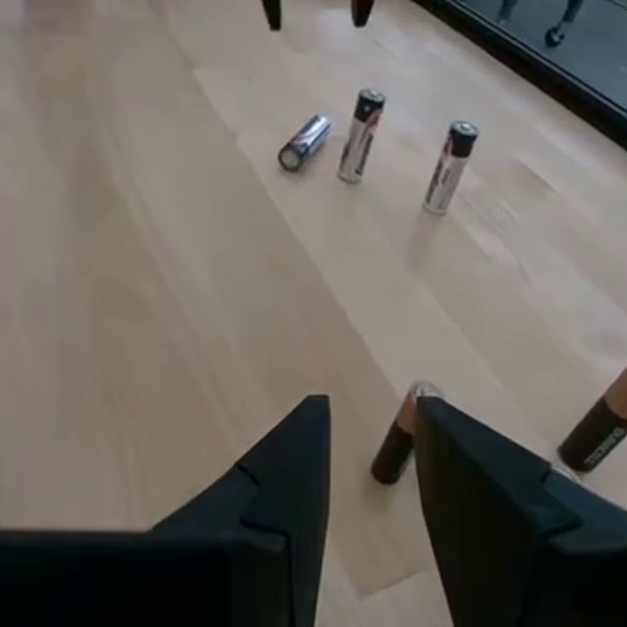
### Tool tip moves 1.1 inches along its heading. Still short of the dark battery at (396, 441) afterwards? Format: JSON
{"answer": true}

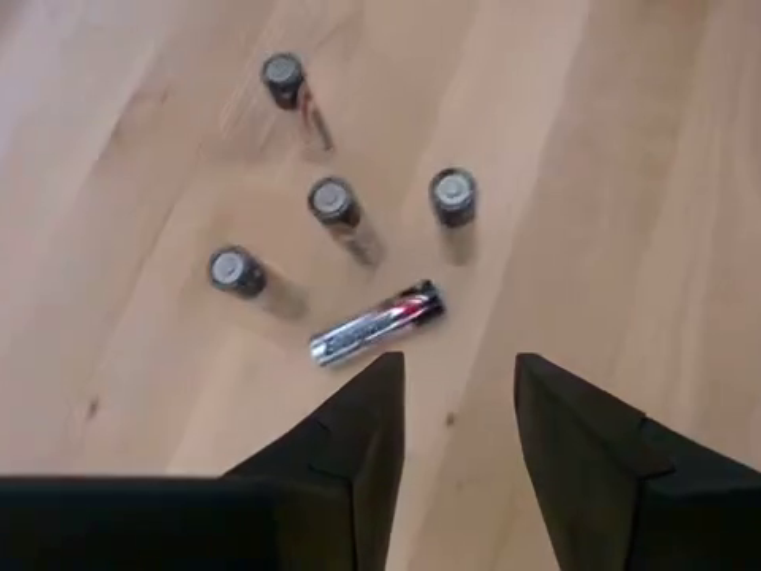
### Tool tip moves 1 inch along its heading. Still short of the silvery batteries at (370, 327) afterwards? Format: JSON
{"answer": true}

